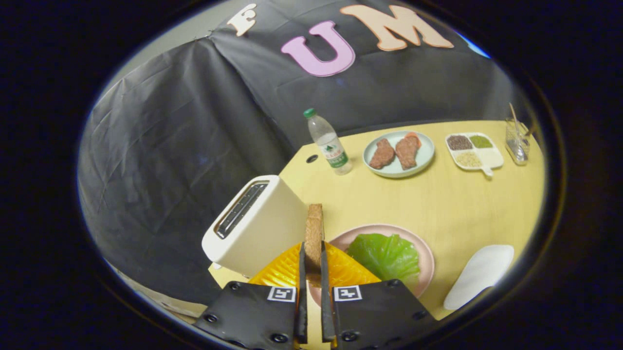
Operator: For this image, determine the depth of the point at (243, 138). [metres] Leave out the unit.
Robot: 0.750
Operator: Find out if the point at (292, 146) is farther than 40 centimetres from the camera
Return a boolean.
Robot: True
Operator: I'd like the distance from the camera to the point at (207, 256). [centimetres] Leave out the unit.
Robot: 57.7
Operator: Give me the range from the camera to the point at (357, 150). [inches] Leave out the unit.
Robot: 20.4
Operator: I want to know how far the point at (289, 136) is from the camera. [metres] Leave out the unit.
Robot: 0.891
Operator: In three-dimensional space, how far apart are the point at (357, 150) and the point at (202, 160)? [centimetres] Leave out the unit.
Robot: 67.7
